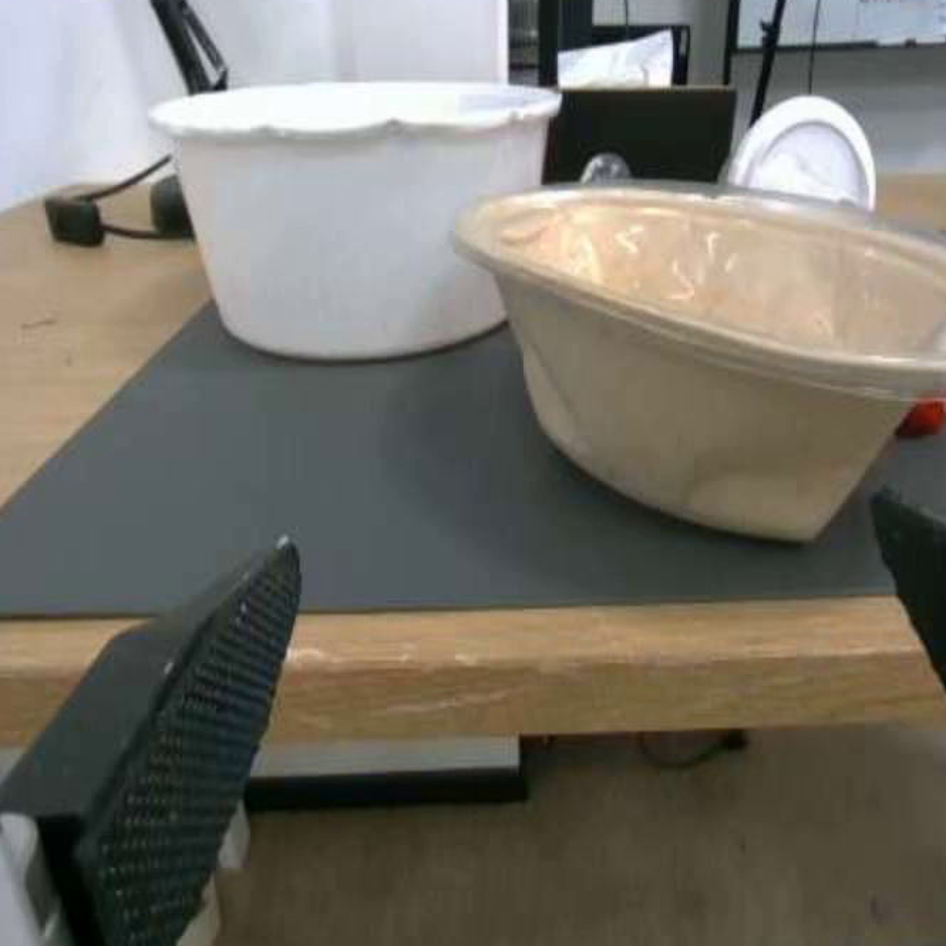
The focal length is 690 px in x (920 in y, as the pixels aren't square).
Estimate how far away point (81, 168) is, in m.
0.781
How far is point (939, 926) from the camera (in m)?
0.950
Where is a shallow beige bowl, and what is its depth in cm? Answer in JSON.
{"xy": [751, 342], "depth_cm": 17.6}
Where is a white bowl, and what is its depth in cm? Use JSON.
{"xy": [344, 206], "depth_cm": 32.1}
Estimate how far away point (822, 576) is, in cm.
22.3
